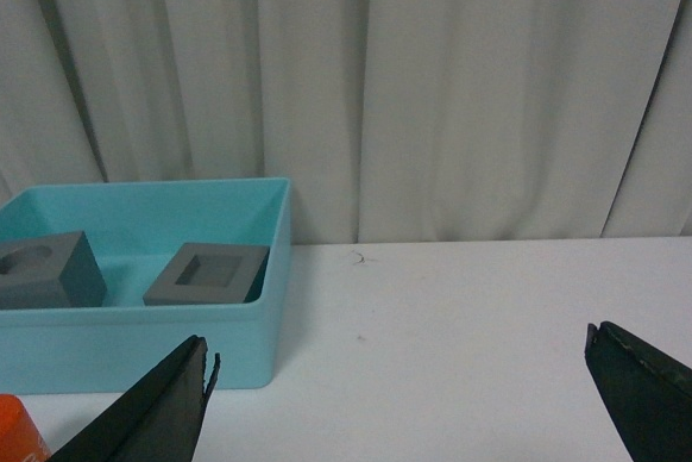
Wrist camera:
The along-axis distance from the fingertips to the cylinder at pixel (1, 448) works out to 4 inches.
Relative to the end effector, the cylinder at pixel (1, 448) falls on the left.
In the gripper frame, the vertical correction needed to align with the cylinder at pixel (1, 448) is 8 inches down.
